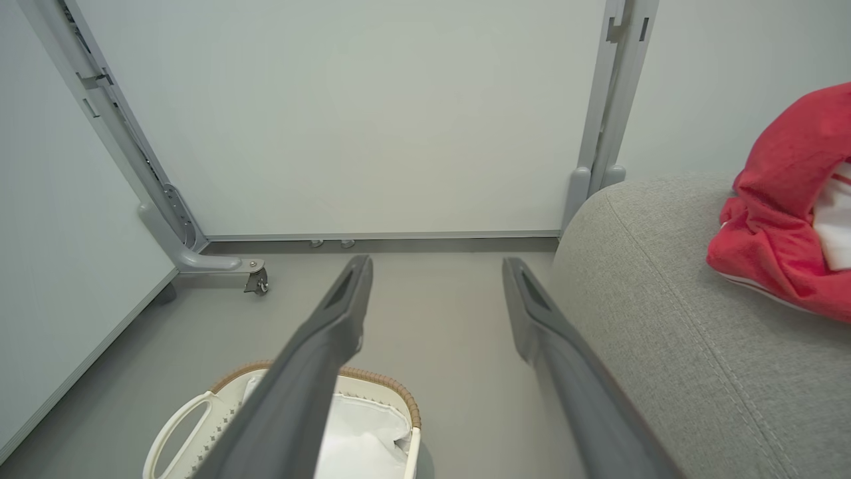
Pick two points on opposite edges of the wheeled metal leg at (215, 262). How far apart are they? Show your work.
True span ≈ 28.6 cm
Edge pixels: (147, 228), (267, 289)
Apparent span = √((267 - 147)² + (289 - 228)²) = 135 px
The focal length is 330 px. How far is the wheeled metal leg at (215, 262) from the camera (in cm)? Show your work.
Depth = focal length × true span / apparent span = 330 × 28.6 / 135 = 69.9 cm
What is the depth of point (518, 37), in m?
0.556
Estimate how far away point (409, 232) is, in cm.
81.7
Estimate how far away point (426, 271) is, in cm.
80.9
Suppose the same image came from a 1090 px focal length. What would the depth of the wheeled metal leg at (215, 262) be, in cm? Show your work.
Depth = focal length × true span / apparent span = 1090 × 28.6 / 135 = 230.9 cm
